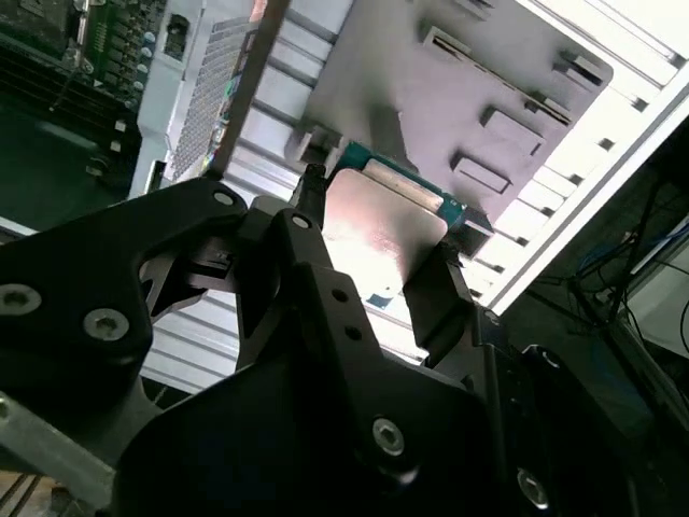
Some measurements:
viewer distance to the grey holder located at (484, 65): 35 cm
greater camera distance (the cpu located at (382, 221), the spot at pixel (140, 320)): the cpu located at (382, 221)
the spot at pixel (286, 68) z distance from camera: 37 cm
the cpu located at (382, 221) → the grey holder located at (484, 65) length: 27 cm
